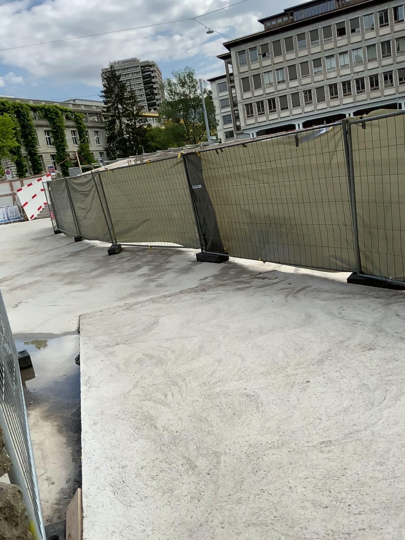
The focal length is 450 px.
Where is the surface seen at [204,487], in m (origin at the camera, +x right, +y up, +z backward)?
(0.01, -1.03, -2.11)

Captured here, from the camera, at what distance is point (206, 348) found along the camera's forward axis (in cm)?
403

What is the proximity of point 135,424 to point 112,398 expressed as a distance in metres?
0.51

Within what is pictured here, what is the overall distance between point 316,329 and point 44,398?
247 centimetres

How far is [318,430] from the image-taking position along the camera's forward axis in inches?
96.0

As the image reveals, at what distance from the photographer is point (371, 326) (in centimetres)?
383

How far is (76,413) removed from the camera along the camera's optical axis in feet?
11.9

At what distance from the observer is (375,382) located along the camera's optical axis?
114 inches

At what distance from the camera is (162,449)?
2.49m

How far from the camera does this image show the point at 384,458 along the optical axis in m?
2.12

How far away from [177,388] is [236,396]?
0.51 m

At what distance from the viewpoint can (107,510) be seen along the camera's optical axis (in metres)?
2.06

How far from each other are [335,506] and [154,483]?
86cm

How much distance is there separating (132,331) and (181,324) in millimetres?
567

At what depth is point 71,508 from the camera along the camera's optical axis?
2229 mm

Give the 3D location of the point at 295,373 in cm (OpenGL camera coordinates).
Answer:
(66, -75, -320)

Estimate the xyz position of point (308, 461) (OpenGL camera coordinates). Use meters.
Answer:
(0.51, -0.94, -2.18)
